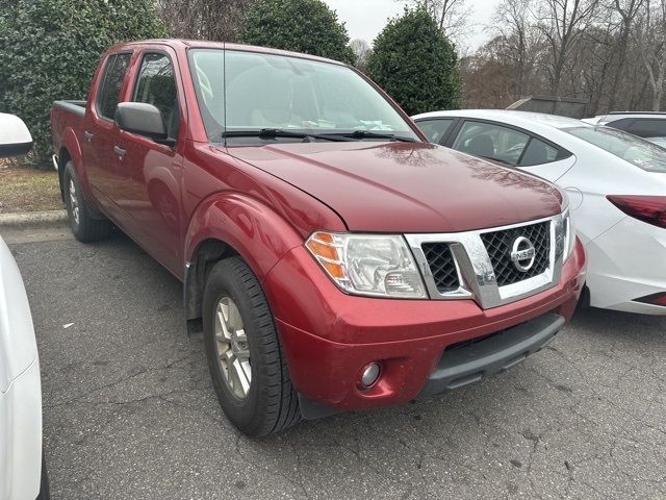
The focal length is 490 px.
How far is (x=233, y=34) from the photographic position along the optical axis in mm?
10812

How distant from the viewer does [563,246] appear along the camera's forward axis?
238 cm

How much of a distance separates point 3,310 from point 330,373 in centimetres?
102

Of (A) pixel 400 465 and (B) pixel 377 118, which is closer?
(A) pixel 400 465

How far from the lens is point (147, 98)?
318 cm

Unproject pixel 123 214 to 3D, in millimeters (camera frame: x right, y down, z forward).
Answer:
(-1480, -253, 3467)

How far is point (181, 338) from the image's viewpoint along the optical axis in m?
3.10

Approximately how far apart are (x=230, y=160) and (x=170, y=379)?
1255mm

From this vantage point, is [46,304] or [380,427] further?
[46,304]

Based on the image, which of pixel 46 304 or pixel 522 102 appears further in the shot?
pixel 522 102

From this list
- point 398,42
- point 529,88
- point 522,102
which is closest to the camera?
point 398,42

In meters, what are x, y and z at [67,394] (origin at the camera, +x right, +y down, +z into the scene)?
(-1.35, 0.73, 2.48)

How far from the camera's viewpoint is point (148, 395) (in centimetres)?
251

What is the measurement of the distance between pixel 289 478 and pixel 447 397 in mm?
1020

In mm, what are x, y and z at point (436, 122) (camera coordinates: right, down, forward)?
(1007, -1239, 4773)

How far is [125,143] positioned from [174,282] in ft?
3.84

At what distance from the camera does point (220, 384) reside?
2338 millimetres

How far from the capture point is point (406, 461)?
2.17 m

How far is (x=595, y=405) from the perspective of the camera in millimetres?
2670

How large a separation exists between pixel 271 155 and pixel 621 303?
2.52 m

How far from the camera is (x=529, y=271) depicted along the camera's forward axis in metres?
2.11

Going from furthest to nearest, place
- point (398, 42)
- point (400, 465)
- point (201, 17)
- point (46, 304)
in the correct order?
point (201, 17) > point (398, 42) > point (46, 304) > point (400, 465)

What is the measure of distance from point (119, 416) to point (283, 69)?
218 centimetres
